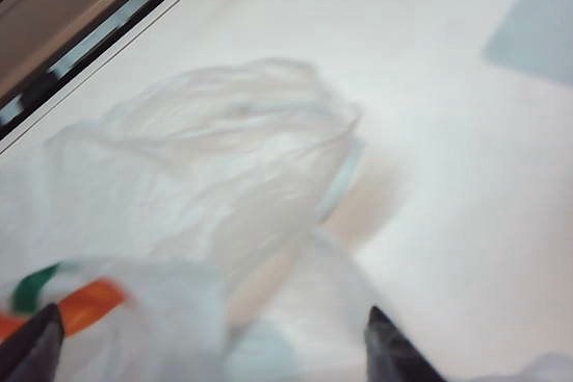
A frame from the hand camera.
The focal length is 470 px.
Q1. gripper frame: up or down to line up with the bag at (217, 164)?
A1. down

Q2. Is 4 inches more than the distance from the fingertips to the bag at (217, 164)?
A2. no

